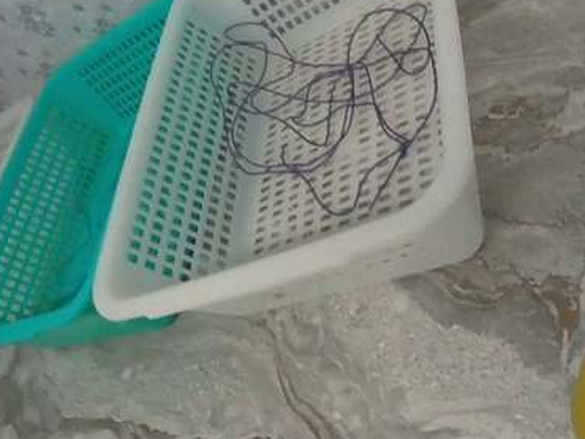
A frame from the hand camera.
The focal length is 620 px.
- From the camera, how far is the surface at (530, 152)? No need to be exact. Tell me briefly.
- Somewhere near 37cm.
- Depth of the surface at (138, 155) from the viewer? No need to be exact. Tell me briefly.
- The surface at (138, 155) sits about 46cm away.
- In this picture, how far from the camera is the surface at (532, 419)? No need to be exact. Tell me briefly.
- I'd say 31cm.
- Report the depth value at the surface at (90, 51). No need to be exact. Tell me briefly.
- It's about 67cm away.
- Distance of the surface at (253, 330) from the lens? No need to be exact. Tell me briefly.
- I'd estimate 45cm.
